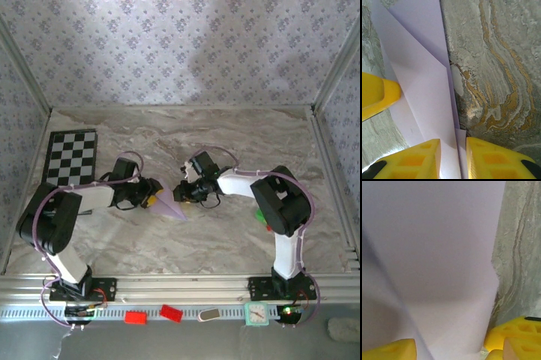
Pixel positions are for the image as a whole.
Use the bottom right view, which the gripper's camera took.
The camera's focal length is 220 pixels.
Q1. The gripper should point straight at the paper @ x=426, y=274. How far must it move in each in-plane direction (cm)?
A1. 1.4 left and 2.9 up

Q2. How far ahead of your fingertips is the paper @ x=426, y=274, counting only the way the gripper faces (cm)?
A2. 1.4

